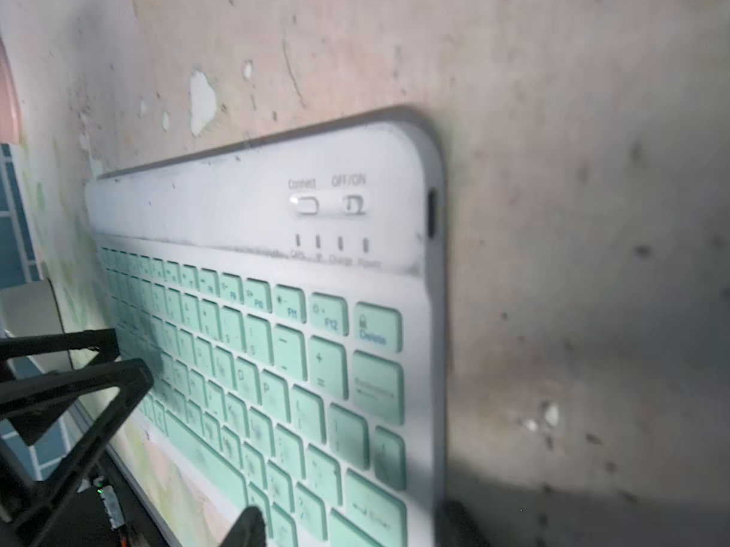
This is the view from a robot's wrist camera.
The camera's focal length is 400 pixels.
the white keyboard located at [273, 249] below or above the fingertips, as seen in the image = above
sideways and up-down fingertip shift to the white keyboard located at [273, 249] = 2.0cm to the left / 4.7cm up
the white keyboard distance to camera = 11.4cm
